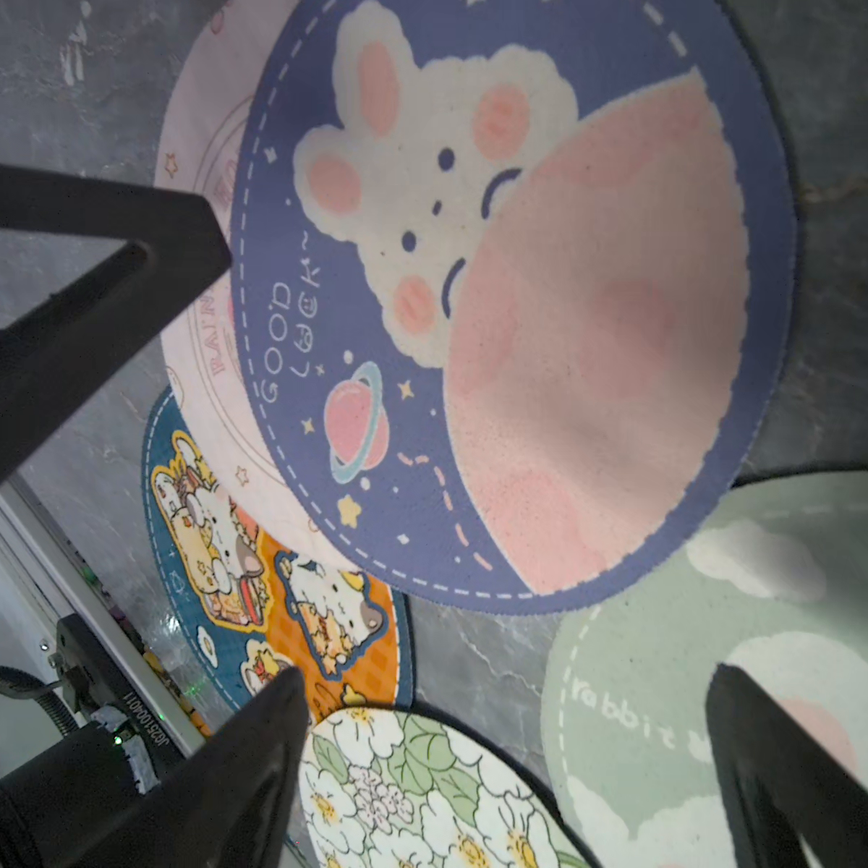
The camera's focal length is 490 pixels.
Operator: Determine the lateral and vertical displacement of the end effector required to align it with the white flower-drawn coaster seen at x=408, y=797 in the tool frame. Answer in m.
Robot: left by 0.038, down by 0.120
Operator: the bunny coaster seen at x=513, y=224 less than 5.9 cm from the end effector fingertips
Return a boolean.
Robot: False
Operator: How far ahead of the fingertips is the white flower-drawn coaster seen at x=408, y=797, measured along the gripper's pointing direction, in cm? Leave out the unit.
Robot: 4.8
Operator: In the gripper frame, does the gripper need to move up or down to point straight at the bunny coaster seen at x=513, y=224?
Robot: up
